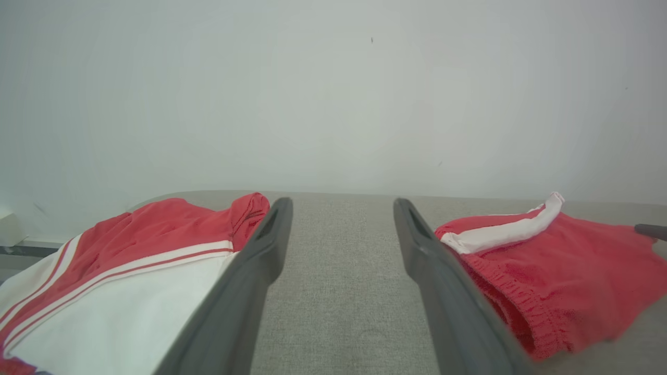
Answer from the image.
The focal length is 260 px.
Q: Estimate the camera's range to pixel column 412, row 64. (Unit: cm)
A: 49.7 cm.
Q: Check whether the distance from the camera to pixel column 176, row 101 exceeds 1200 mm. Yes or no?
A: No.
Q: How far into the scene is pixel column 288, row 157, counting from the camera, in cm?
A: 57.8 cm.
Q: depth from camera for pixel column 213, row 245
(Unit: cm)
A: 24.4 cm.
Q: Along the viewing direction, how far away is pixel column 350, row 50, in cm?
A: 48.7 cm.
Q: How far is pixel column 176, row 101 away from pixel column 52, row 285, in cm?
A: 40.1 cm.
